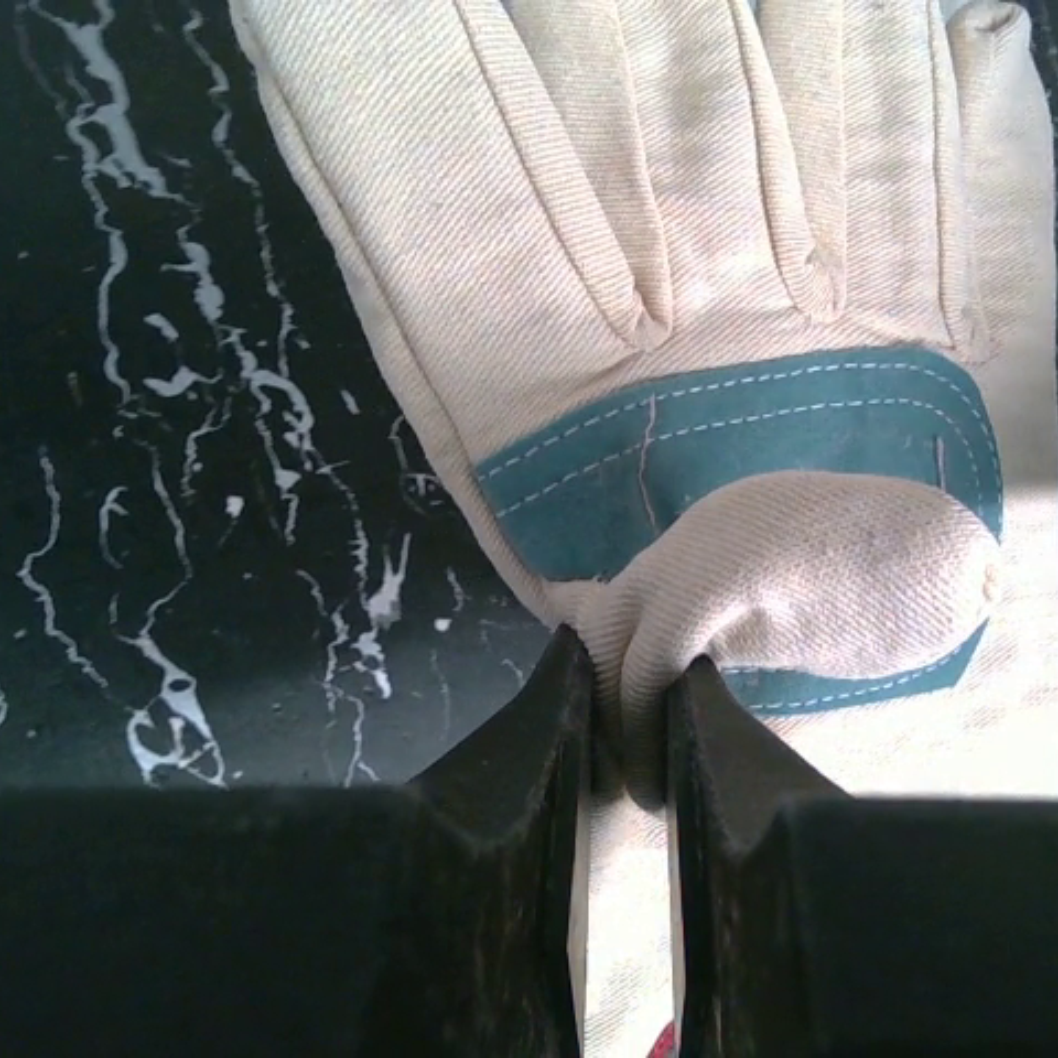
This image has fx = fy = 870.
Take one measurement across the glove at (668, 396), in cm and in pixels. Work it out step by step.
Actual size ≈ 12.1 cm
Edges: (399, 403), (1054, 388)
Size in pixels = √((1054 - 399)² + (403 - 388)²) = 655 px
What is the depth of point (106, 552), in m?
0.29
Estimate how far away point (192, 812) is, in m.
0.03
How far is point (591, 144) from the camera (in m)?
0.13
